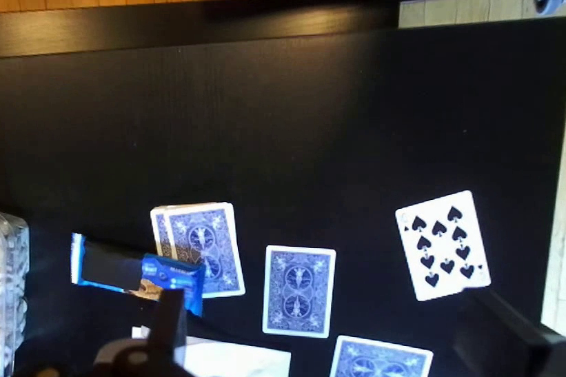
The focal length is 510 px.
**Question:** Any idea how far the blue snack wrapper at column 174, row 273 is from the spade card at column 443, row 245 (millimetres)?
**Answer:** Somewhere around 245 millimetres.

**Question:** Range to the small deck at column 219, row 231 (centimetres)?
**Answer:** It's roughly 47.1 centimetres from the lens.

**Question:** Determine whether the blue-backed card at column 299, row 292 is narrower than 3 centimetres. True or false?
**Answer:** False

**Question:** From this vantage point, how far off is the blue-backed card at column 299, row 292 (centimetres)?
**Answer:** 48.2 centimetres or so.

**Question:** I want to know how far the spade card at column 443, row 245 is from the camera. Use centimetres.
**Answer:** Maybe 44.8 centimetres.

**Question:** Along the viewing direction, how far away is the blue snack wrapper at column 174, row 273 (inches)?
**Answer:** 18.8 inches.

